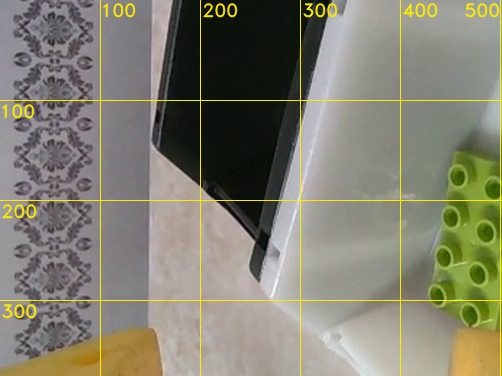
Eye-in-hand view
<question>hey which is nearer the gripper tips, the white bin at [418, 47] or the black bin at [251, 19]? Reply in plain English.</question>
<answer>The jaws are nearer to one of the white bin at [418, 47] and the black bin at [251, 19], namely the white bin.</answer>
